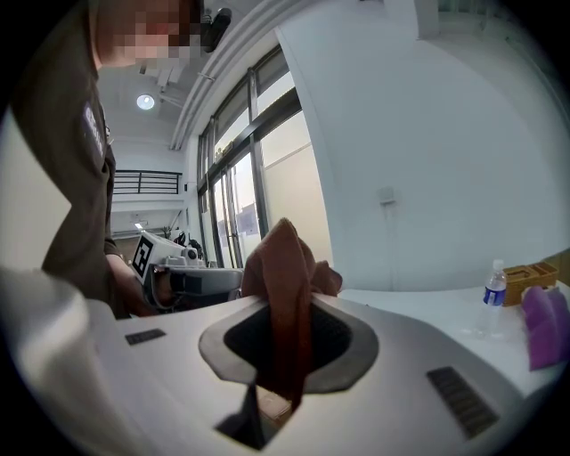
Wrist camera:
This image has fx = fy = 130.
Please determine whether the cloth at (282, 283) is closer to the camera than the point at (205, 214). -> yep
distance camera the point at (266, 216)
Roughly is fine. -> approx. 1.6 m
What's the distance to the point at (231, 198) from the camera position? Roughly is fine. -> approx. 2.0 m
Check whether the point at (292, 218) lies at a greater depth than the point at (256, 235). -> nope
